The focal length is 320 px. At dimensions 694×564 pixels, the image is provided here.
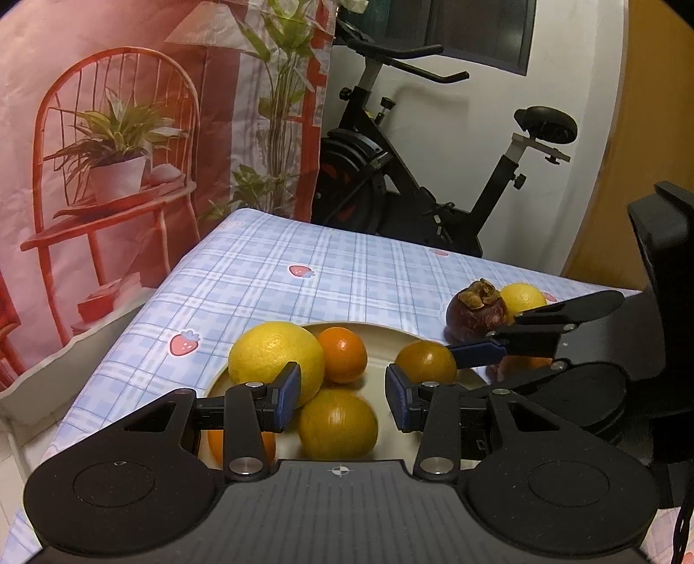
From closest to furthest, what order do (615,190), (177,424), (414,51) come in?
(177,424)
(615,190)
(414,51)

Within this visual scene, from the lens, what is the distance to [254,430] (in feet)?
0.247

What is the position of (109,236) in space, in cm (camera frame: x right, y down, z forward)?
(-53.5, -12.8, 57.4)

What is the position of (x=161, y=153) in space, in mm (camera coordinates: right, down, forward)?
(-430, -324, 603)

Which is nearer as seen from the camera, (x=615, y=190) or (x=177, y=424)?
(x=177, y=424)

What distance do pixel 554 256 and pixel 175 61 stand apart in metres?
1.440

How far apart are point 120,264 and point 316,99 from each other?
2.630 feet

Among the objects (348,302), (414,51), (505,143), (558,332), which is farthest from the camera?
(505,143)

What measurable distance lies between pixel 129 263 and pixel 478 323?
0.754 metres

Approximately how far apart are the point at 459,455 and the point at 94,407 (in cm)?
23.4

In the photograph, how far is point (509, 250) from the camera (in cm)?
126.1

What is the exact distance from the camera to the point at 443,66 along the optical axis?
1.068 metres

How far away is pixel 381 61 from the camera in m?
0.937

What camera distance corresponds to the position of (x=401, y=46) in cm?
119.0

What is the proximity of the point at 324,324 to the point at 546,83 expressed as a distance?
52.79 inches

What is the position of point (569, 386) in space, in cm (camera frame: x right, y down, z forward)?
(9.5, 4.0, 11.1)

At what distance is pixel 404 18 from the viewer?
114.6 centimetres

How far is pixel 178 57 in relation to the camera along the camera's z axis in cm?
50.1

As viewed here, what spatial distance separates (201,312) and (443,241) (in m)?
0.999

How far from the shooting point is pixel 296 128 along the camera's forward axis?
0.942m

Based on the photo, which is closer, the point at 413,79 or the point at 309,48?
the point at 309,48

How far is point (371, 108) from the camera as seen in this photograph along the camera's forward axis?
3.496ft

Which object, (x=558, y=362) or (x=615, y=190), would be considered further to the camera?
(x=615, y=190)
